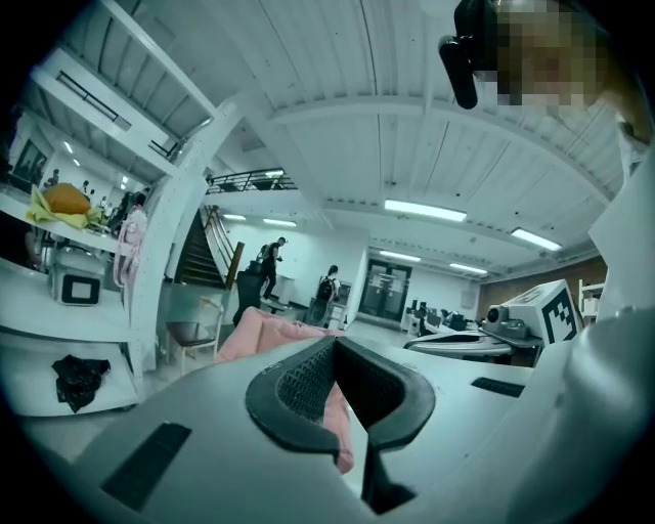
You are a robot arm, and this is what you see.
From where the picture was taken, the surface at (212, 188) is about 4365 mm away.
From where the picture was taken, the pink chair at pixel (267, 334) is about 799 mm away.
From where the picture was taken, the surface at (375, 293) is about 4998 mm away.
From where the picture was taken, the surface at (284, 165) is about 1959 mm away.
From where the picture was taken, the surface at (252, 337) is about 741 mm away.
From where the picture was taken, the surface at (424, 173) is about 1790 mm away.
